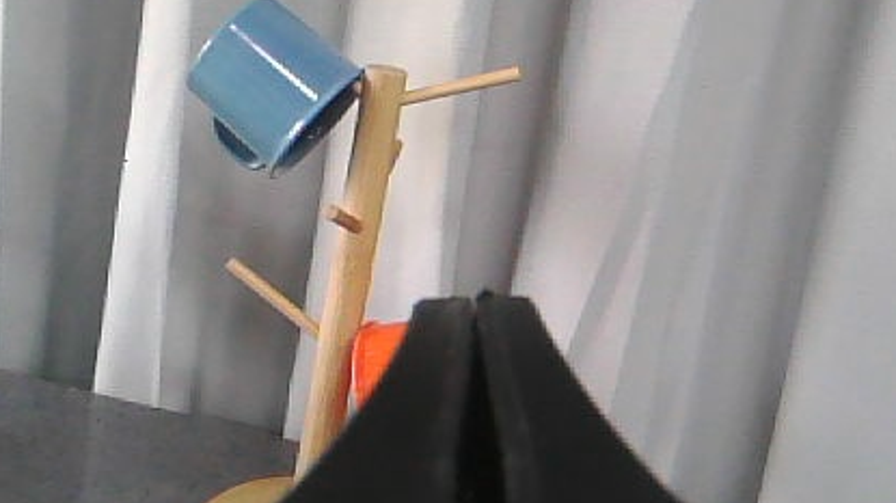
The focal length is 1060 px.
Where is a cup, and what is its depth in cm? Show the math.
Location: (273, 83)
Edges: (207, 40), (325, 135)
Size in the image = sqrt((325 - 207)^2 + (135 - 40)^2) = 151 px
Actual size: about 7.7 cm
Depth = focal length * actual size / size in the image = 1060 * 7.7 / 151 = 54.1 cm
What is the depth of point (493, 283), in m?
0.71
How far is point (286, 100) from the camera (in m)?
0.53
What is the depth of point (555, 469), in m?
0.08
